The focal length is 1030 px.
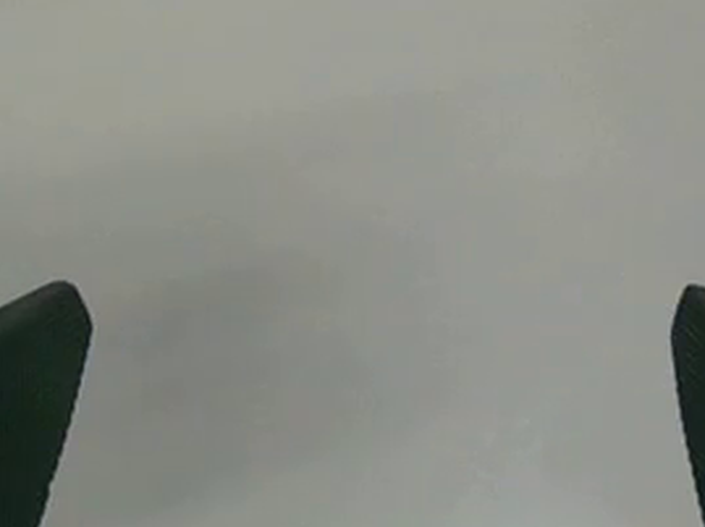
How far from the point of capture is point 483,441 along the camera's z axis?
463 mm

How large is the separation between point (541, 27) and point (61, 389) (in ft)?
1.32

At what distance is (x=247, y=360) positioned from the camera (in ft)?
1.39

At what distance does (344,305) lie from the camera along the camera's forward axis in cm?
44.3

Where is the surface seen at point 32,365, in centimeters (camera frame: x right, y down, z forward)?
(-4.0, 1.3, 13.2)

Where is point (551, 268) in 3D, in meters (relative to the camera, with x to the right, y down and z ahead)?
(0.095, 0.002, 0.488)

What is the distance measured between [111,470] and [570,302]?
222mm

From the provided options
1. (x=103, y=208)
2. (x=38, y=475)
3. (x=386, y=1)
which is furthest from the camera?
(x=386, y=1)

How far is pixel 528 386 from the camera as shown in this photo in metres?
0.48

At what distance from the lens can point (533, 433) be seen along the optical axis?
1.557 feet

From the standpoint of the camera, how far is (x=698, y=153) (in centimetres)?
53.2

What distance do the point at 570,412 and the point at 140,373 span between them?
201 mm

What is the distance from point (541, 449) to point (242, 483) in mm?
142

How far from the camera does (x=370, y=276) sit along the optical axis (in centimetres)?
44.9

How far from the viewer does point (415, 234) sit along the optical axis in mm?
460

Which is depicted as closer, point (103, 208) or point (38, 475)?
point (38, 475)

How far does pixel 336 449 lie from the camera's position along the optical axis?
43.5cm

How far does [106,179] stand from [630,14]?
0.28 m

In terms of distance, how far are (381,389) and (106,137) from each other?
0.15 metres

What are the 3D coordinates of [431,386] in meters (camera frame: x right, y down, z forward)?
(0.035, 0.053, 0.456)

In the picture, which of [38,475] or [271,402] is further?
[271,402]

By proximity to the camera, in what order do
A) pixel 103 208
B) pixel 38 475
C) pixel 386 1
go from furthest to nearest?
1. pixel 386 1
2. pixel 103 208
3. pixel 38 475
